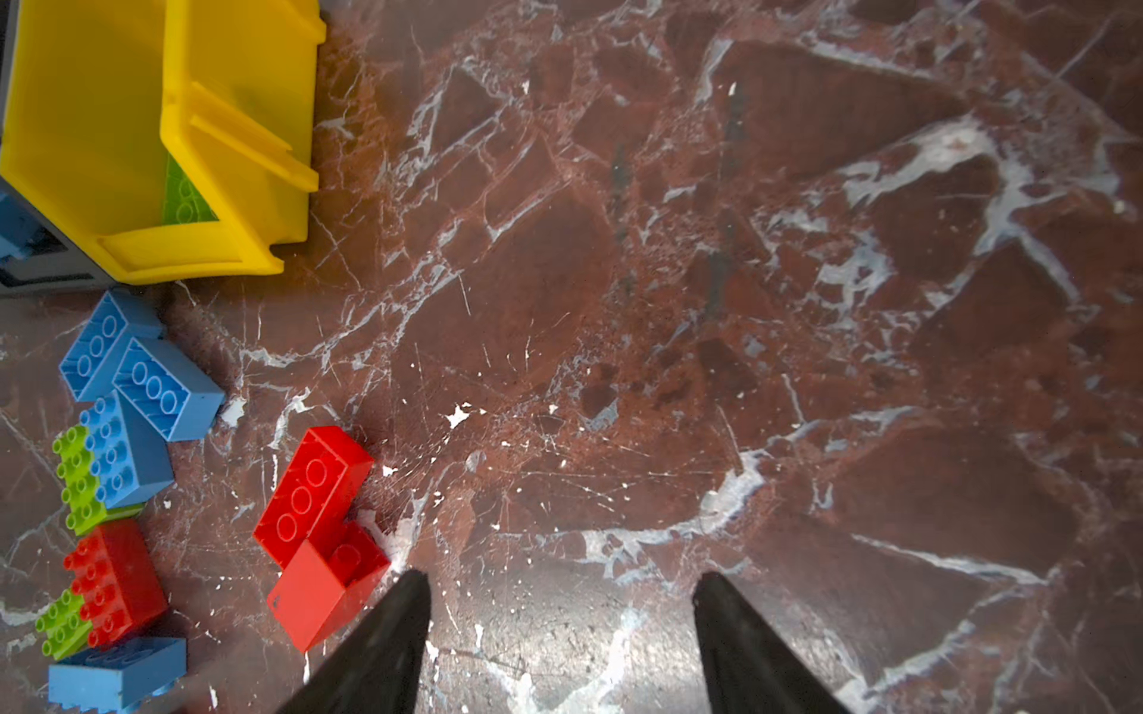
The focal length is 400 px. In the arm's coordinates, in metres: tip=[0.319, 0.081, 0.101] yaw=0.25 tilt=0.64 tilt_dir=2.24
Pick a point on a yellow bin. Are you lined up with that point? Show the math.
Yellow bin: pixel (140, 80)
Where the gripper would land, going straight down: (620, 501)
Gap right in the picture ≈ -0.279 m
Gap up in the picture ≈ 0.221 m
Picture right, in the arm's axes = (cos(yaw), sin(yaw)) = (cos(0.25), sin(0.25)) = (0.969, 0.247)
Picture up, in the arm's axes = (-sin(yaw), cos(yaw)) = (-0.247, 0.969)
Move = gap right × picture right + gap up × picture up = -0.279 × (0.969, 0.247) + 0.221 × (-0.247, 0.969) = (-0.325, 0.145) m
New position = tip + move = (0.319, 0.081) + (-0.325, 0.145) = (-0.006, 0.226) m
Length of the move = √((-0.325)² + 0.145²) = 0.356 m
Lined up (within 0.02 m)? 0.356 ≥ 0.02, so no
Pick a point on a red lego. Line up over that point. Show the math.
Red lego: pixel (116, 581)
Where the gripper would land, going straight down: (620, 501)
Gap right in the picture ≈ -0.305 m
Gap up in the picture ≈ -0.062 m
Picture right, in the arm's axes = (cos(yaw), sin(yaw)) = (cos(0.25), sin(0.25)) = (0.969, 0.247)
Picture up, in the arm's axes = (-sin(yaw), cos(yaw)) = (-0.247, 0.969)
Move = gap right × picture right + gap up × picture up = -0.305 × (0.969, 0.247) + (-0.062) × (-0.247, 0.969) = (-0.280, -0.135) m
New position = tip + move = (0.319, 0.081) + (-0.280, -0.135) = (0.039, -0.054) m
Length of the move = √((-0.280)² + (-0.135)²) = 0.311 m
Lined up already (within 0.02 m)? 0.311 ≥ 0.02, so no
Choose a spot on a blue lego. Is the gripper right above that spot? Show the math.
Blue lego: pixel (161, 380)
Where the gripper would land, going straight down: (620, 501)
Gap right in the picture ≈ -0.272 m
Gap up in the picture ≈ 0.053 m
Picture right, in the arm's axes = (cos(yaw), sin(yaw)) = (cos(0.25), sin(0.25)) = (0.969, 0.247)
Picture up, in the arm's axes = (-sin(yaw), cos(yaw)) = (-0.247, 0.969)
Move = gap right × picture right + gap up × picture up = -0.272 × (0.969, 0.247) + 0.053 × (-0.247, 0.969) = (-0.277, -0.016) m
New position = tip + move = (0.319, 0.081) + (-0.277, -0.016) = (0.042, 0.065) m
Length of the move = √((-0.277)² + (-0.016)²) = 0.277 m
Lined up (within 0.02 m)? 0.277 ≥ 0.02, so no
